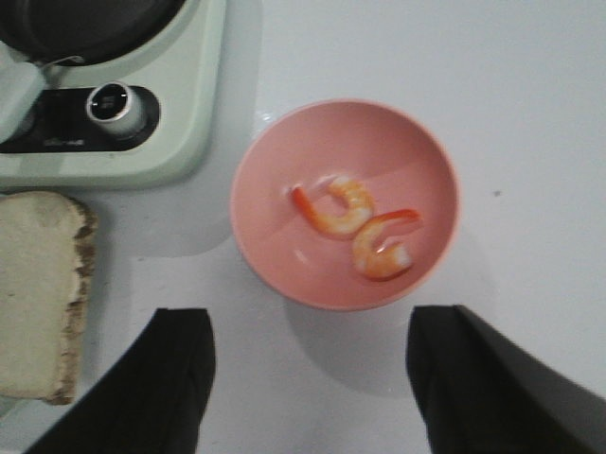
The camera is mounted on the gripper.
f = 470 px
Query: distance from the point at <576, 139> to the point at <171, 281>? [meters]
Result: 0.297 meters.
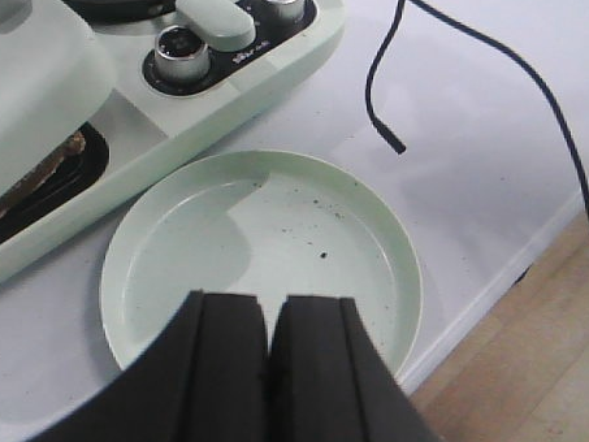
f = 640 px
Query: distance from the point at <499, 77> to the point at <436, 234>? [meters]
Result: 0.158 meters.
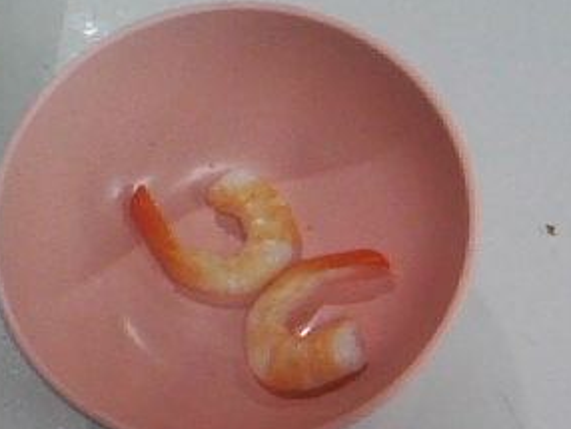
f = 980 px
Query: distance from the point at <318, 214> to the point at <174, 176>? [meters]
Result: 0.049 meters.
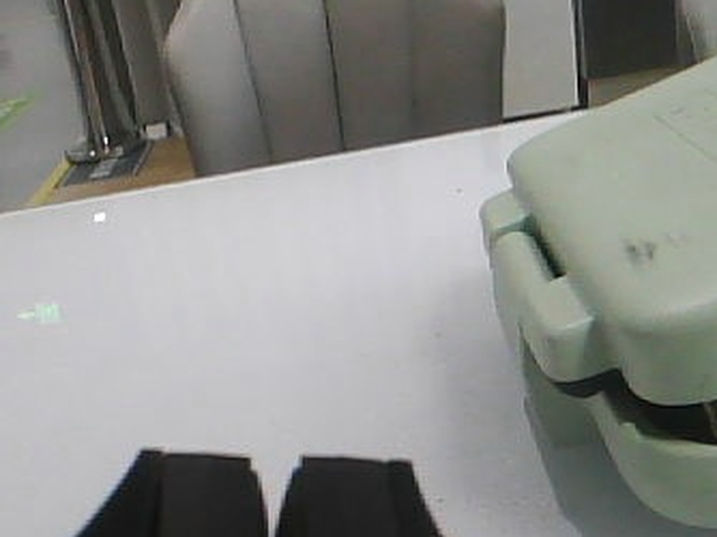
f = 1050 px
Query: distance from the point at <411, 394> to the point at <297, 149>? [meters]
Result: 1.112 meters.
